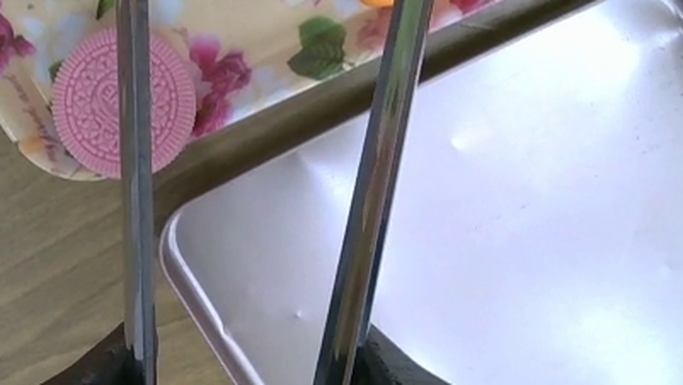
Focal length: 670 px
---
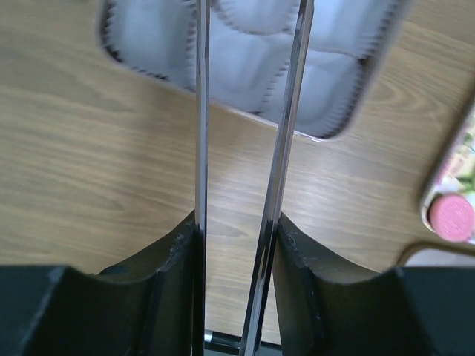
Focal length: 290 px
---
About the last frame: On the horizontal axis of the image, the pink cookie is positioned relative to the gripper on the right.
